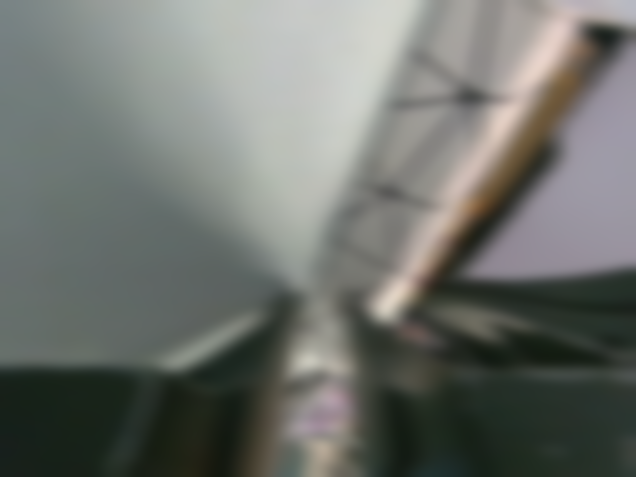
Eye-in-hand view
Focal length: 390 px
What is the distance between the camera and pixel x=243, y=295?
0.111 m

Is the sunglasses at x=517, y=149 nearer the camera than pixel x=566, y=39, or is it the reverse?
pixel x=566, y=39

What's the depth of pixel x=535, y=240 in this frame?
0.775 m

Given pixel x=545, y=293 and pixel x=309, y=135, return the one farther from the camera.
pixel x=545, y=293

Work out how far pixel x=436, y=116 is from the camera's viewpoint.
0.106 m

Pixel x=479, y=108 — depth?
0.100 m

